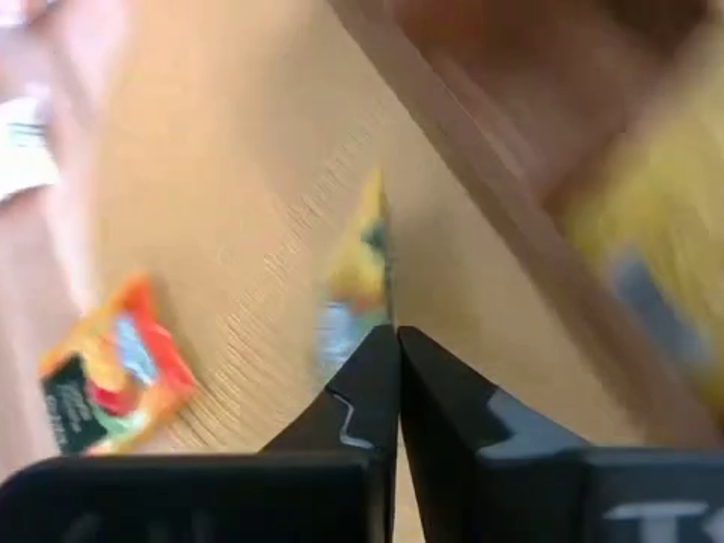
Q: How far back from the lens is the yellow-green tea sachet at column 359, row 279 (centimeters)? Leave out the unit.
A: 18.4
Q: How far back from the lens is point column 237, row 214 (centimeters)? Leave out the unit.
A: 21.2
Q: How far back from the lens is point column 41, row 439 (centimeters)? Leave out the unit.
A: 22.2
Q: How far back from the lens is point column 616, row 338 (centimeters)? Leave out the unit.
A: 15.2
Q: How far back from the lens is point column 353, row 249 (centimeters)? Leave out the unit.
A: 18.8
